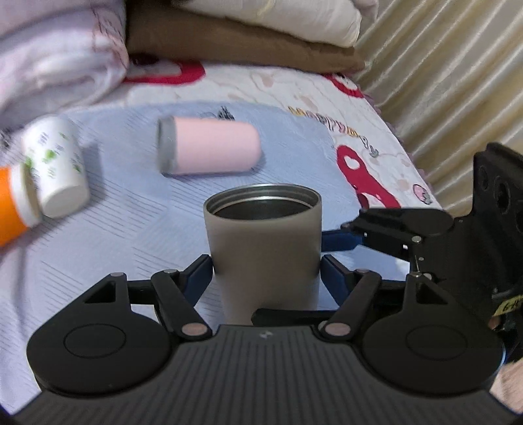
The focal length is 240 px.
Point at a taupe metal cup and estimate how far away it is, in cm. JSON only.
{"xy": [263, 242], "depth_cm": 11.4}
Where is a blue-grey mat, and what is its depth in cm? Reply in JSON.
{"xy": [130, 229], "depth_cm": 20.8}
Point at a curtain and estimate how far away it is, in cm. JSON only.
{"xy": [441, 65], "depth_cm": 65.7}
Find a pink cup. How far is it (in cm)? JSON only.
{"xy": [209, 150], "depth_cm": 23.7}
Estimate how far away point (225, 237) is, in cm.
11.9
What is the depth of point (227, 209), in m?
0.144
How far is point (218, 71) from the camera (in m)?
0.435
